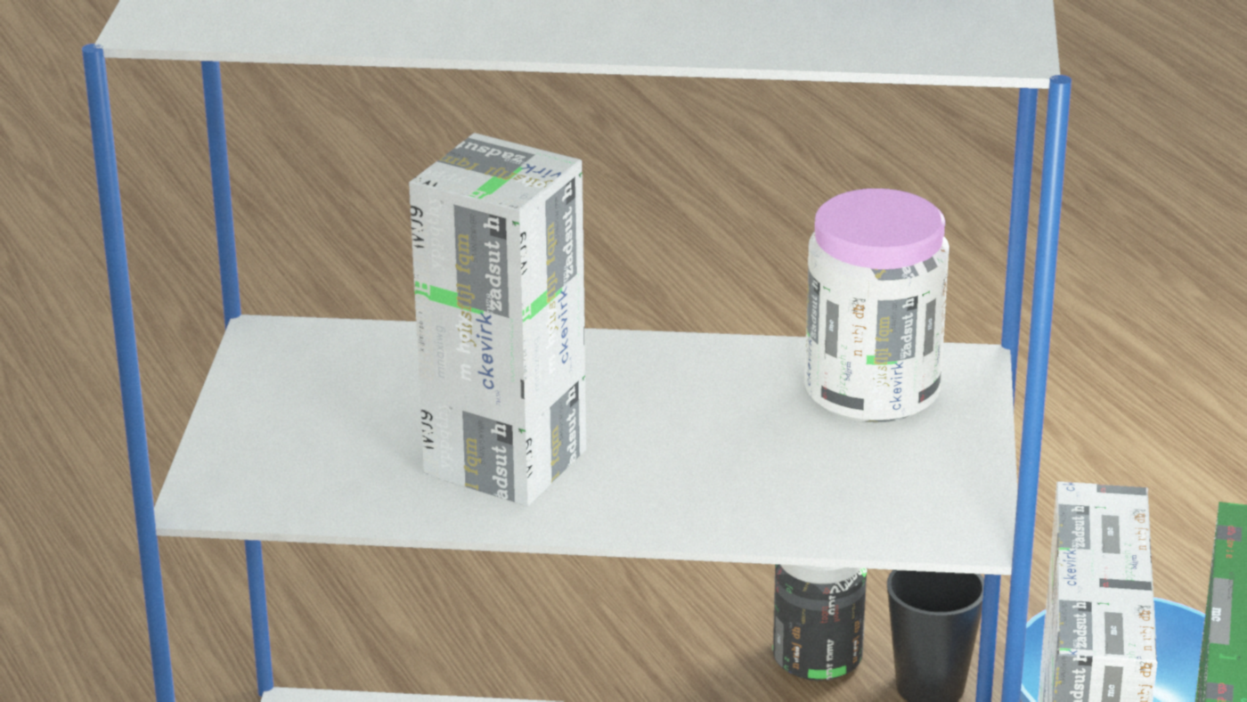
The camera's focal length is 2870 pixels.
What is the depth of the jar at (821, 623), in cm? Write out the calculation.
Physical span: about 6.4 cm
Edge pixels: (773, 621), (864, 625)
Apparent span = sqrt((864 - 773)^2 + (625 - 621)^2) = 91 px
Depth = focal length * physical span / apparent span = 2870 * 6.4 / 91 = 201.8 cm
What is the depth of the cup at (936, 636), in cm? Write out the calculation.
Physical span: about 5.8 cm
Edge pixels: (892, 635), (976, 638)
Apparent span = sqrt((976 - 892)^2 + (638 - 635)^2) = 84 px
Depth = focal length * physical span / apparent span = 2870 * 5.8 / 84 = 198.2 cm
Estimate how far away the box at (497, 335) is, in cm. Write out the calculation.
Physical span: about 21.3 cm
Edge pixels: (495, 138), (500, 497)
Apparent span = sqrt((500 - 495)^2 + (497 - 138)^2) = 359 px
Depth = focal length * physical span / apparent span = 2870 * 21.3 / 359 = 170.3 cm
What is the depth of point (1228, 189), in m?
2.698
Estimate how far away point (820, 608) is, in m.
2.019
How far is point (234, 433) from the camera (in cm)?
176.6
